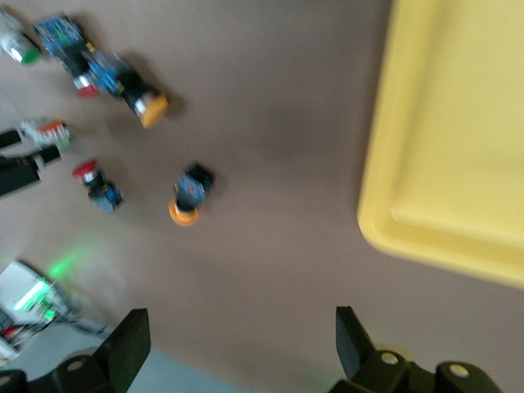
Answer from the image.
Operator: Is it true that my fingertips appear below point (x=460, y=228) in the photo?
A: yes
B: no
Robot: A
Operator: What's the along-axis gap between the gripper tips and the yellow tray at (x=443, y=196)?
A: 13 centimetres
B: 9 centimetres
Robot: A
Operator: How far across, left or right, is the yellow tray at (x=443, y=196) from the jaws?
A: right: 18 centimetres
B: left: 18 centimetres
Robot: A
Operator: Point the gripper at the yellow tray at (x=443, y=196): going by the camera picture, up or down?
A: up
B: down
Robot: A
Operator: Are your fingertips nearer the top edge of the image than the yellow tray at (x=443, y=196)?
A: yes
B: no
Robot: B
